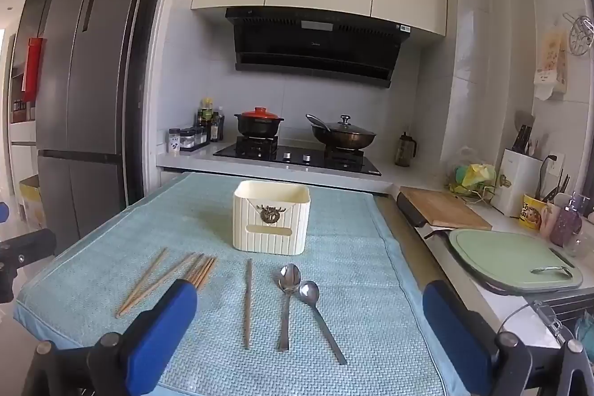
width of the cream utensil holder at column 269, row 211?
A. 158 mm
B. 77 mm
A. 158 mm

From where this photo was taken, how far away is the cream utensil holder at column 269, row 211?
A. 926 mm
B. 556 mm
C. 1542 mm
D. 334 mm
B. 556 mm

distance the green board at column 503, row 260 and the wooden board at column 443, row 209
A. 819 mm
B. 297 mm
C. 179 mm
D. 493 mm
B. 297 mm

